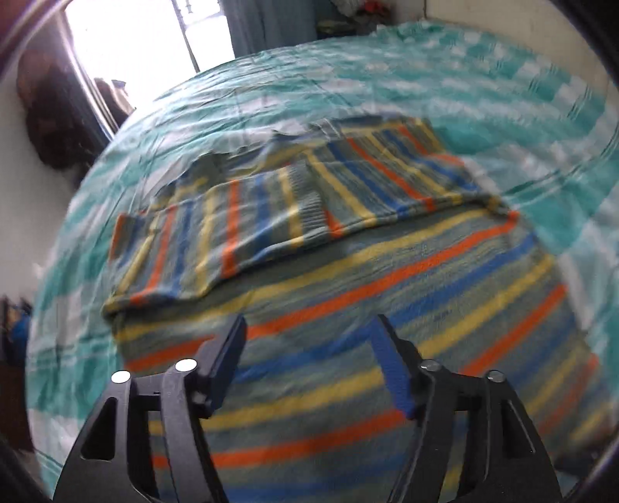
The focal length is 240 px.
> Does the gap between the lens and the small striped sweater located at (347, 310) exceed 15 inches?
No
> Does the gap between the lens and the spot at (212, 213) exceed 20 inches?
No
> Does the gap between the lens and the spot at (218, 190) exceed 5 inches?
Yes
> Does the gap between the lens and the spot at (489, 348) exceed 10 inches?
No
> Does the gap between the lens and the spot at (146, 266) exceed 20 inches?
No
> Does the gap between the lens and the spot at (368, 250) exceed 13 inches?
No
